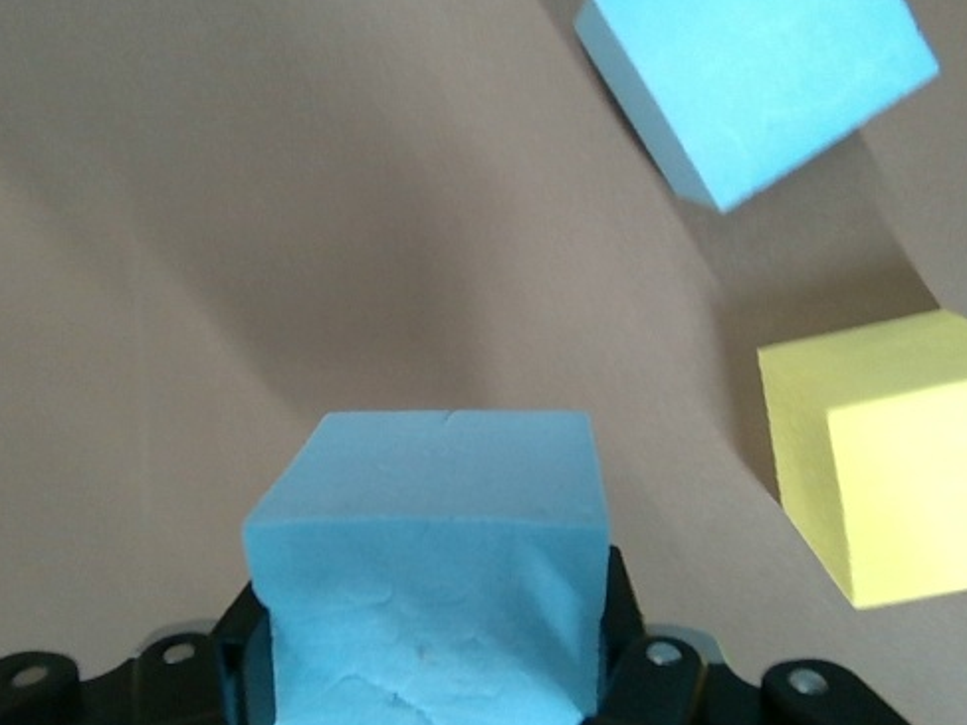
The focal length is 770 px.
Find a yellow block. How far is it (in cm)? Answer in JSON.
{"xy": [926, 428], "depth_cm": 19.7}
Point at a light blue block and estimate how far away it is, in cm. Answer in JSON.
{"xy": [757, 32], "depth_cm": 17.8}
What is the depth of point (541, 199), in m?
0.25
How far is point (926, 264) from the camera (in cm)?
24.7
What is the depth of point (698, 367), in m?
0.26
